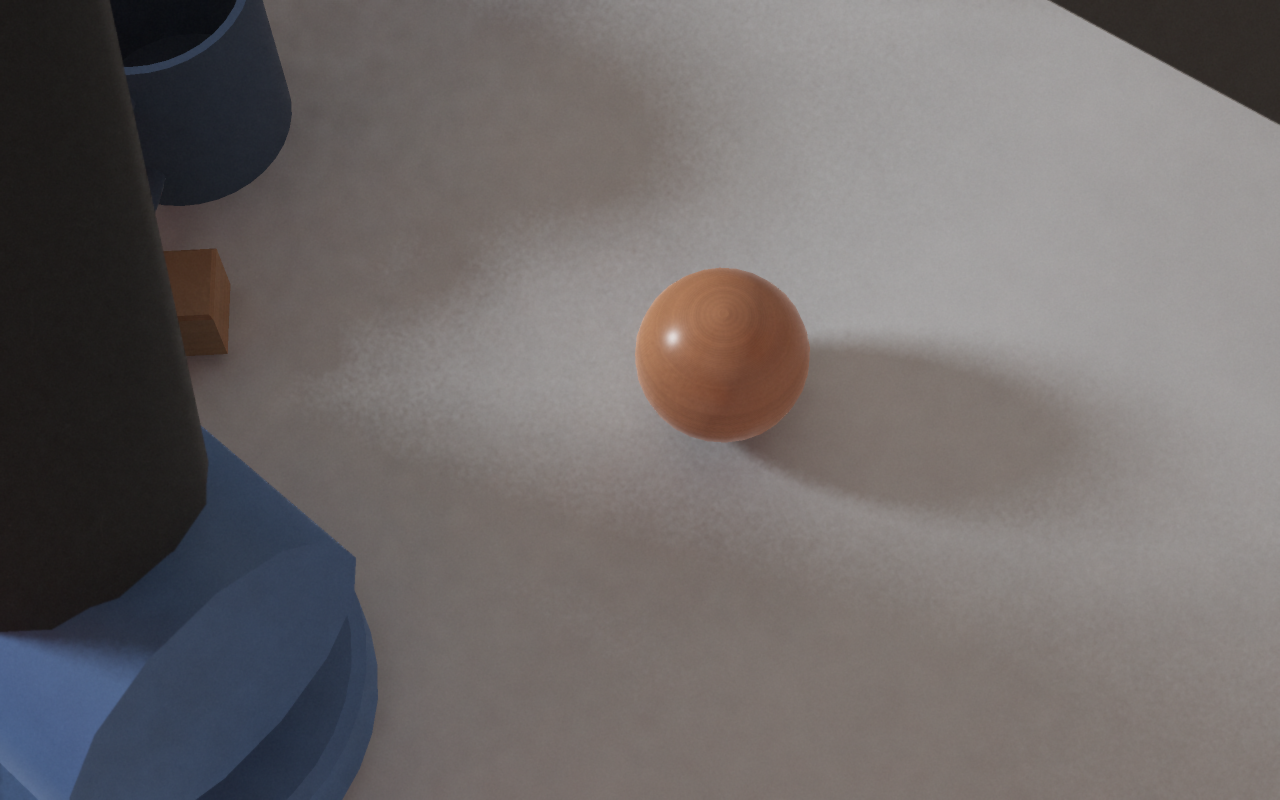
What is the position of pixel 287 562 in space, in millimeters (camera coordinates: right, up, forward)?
(-89, -41, 528)

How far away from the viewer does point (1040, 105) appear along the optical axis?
2.487ft

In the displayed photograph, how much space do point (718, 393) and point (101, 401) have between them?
25.6 cm

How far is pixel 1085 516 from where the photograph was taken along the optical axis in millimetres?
687

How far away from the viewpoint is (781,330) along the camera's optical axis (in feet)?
2.174

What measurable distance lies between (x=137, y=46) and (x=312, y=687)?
0.271m

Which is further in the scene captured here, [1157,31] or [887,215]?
[1157,31]

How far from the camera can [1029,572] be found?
0.679 m

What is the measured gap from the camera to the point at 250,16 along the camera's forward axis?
2.273ft

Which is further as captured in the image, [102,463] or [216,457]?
[216,457]

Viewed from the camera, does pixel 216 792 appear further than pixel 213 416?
No

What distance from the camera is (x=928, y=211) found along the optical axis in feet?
2.425

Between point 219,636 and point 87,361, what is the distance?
0.381 ft

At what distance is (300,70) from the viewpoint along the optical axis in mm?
770

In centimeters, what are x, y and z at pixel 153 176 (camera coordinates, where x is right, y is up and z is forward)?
(-16.7, 7.7, 72.3)

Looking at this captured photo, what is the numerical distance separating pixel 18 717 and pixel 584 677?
0.203 metres

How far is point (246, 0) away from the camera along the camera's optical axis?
0.686 m
